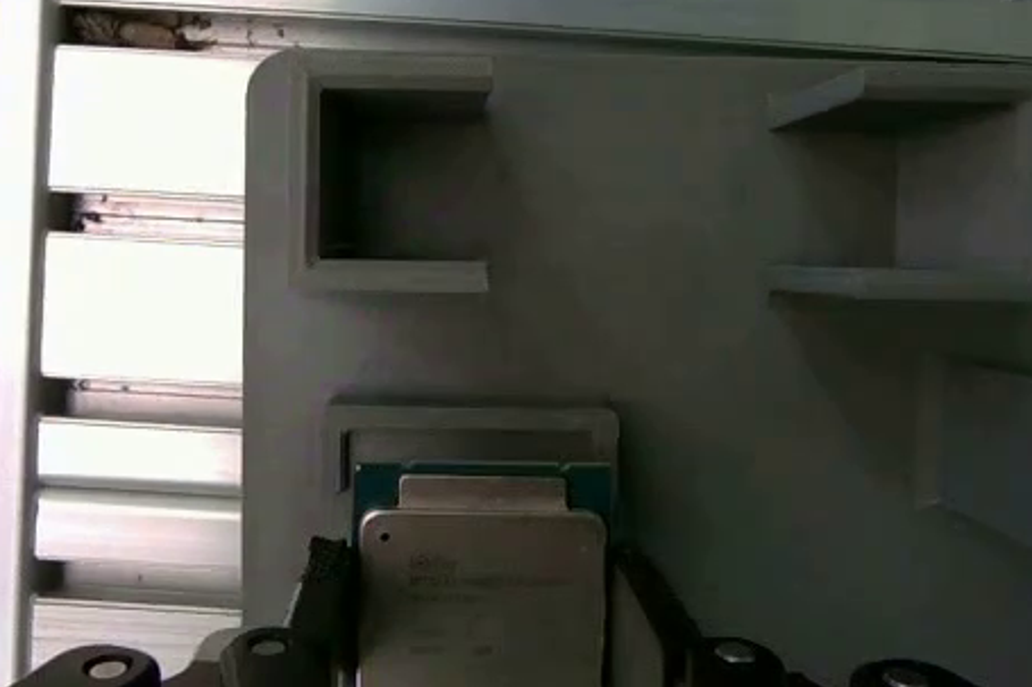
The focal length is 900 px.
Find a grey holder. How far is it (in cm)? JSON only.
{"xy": [956, 143], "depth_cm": 16.4}
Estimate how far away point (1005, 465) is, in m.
0.162
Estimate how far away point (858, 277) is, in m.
0.150
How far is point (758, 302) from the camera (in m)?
0.185
